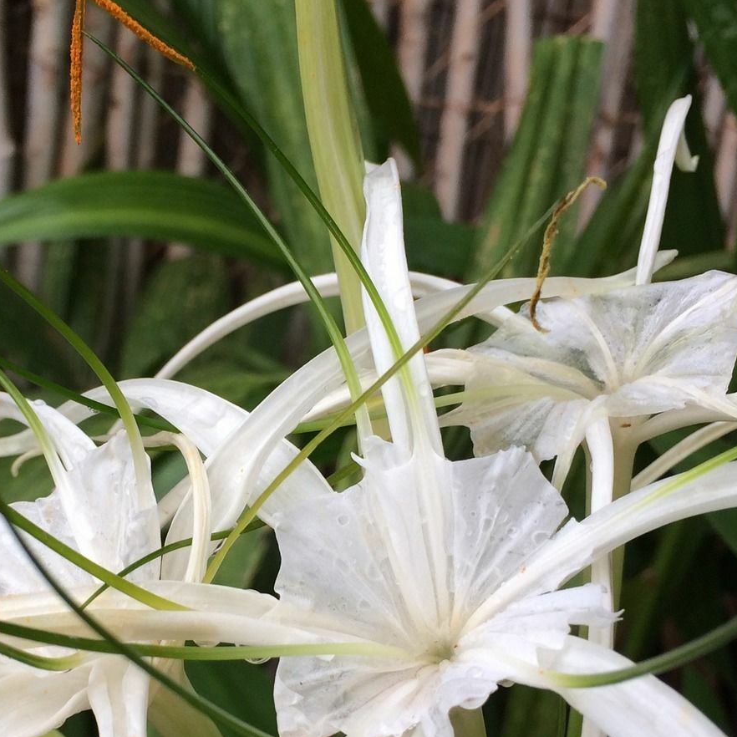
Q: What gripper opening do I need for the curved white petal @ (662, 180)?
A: Roughly 0.7 centimetres
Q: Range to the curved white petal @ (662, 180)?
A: Roughly 21.3 centimetres
